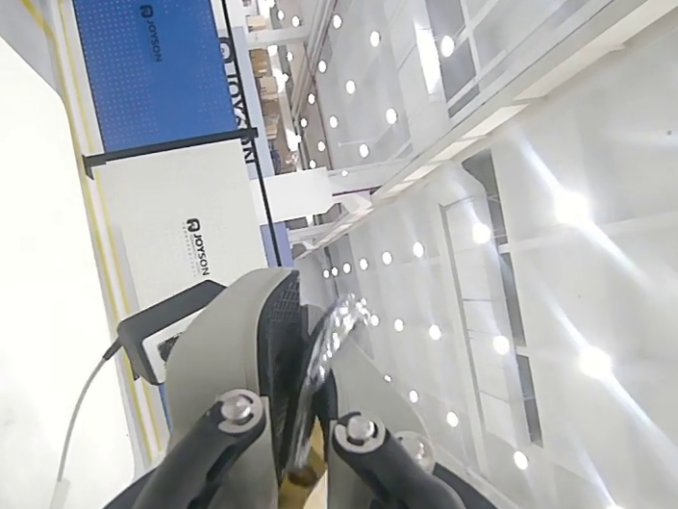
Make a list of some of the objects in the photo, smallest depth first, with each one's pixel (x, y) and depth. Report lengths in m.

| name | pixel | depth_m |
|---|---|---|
| white barrier panel | [181, 218] | 3.229 |
| ceiling light | [571, 208] | 4.206 |
| ceiling light | [594, 363] | 4.277 |

